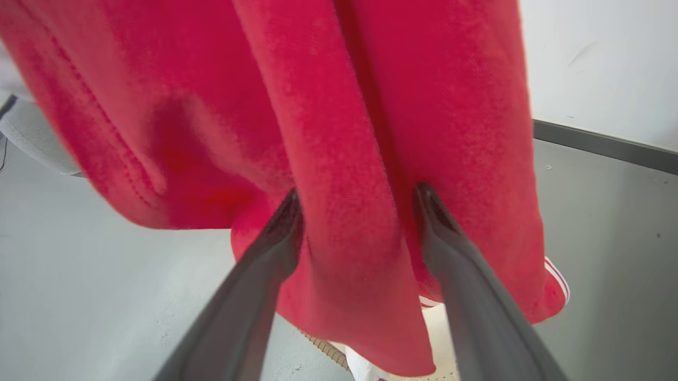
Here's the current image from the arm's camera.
- depth from camera for the point at (599, 275)
In centimeters, please. Tell me briefly.
- About 40.3 cm.
- Compute the depth of the point at (583, 193) in camera coordinates. In centimeters, please. Answer in a sentence.
- The point at (583, 193) sits about 47.4 cm away.
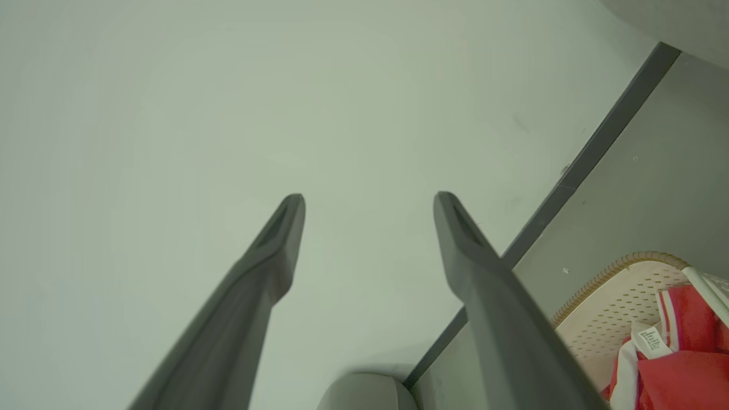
- depth from camera for the point at (92, 129)
In centimeters, please. Tell me briefly.
- About 51.9 cm.
- Compute the depth of the point at (285, 358) in camera coordinates. In centimeters, please. Answer in a sentence.
- The point at (285, 358) sits about 115.9 cm away.
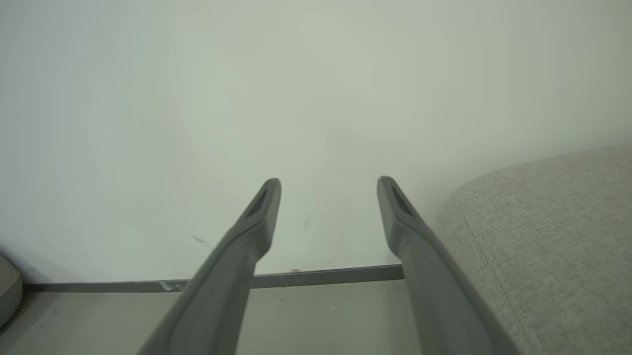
- depth from camera for the point at (272, 301)
In centimeters, please. Tell me briefly.
- About 57.2 cm.
- Compute the depth of the point at (291, 298) in camera coordinates. In centimeters, please. Answer in a sentence.
- The point at (291, 298) sits about 56.9 cm away.
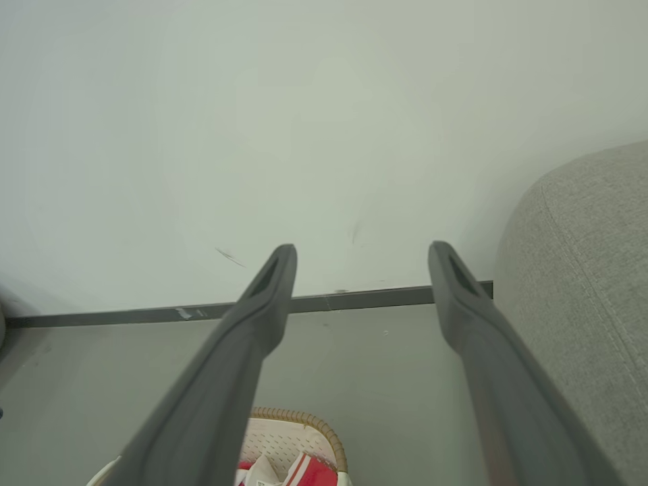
- depth from camera for the point at (243, 354)
In centimeters, please. Tell me briefly.
- About 7.4 cm.
- Compute the depth of the point at (576, 391) in camera coordinates. In centimeters, please. Answer in a sentence.
- The point at (576, 391) sits about 18.4 cm away.
